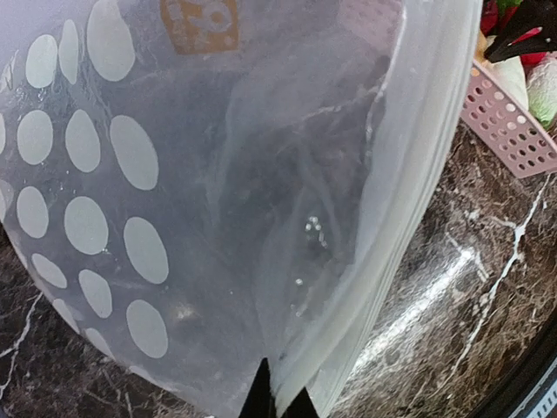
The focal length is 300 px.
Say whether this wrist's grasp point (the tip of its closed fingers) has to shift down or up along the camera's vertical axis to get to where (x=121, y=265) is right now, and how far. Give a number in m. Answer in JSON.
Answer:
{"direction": "up", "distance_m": 0.022}

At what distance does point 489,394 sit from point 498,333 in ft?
0.233

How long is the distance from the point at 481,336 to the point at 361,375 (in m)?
0.131

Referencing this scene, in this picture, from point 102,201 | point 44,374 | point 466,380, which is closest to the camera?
point 102,201

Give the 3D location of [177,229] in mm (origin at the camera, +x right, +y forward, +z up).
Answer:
(-50, 155, -10)

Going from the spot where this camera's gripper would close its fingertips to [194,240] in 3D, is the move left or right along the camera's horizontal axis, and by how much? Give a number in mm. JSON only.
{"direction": "left", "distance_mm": 43}

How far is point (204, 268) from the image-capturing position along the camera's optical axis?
0.499 ft

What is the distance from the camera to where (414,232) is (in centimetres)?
24.9

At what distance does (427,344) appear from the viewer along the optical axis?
0.233 meters

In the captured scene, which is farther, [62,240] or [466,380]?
[466,380]

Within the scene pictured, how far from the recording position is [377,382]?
0.760 feet

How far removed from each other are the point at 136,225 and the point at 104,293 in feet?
0.171

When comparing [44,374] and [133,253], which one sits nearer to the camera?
[133,253]

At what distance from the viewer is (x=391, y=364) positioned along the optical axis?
0.233 meters

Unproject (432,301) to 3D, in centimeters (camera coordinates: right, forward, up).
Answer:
(14.9, 23.9, -8.4)

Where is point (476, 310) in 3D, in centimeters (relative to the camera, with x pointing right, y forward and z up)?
(20.2, 23.4, -9.8)

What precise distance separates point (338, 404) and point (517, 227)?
0.256 m

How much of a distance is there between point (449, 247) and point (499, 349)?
133mm

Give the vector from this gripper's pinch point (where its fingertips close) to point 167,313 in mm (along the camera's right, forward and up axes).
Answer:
(-61, 64, -5)

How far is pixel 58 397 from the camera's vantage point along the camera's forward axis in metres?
0.246

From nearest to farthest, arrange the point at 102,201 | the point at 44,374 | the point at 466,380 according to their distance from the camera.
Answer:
the point at 102,201 < the point at 466,380 < the point at 44,374

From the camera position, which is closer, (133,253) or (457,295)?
(133,253)

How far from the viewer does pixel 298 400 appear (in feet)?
0.213

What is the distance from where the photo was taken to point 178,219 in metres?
0.155

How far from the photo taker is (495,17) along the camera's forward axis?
0.723ft

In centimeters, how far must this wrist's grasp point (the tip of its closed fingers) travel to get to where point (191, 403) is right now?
21.3

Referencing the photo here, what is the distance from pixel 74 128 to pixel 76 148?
13mm
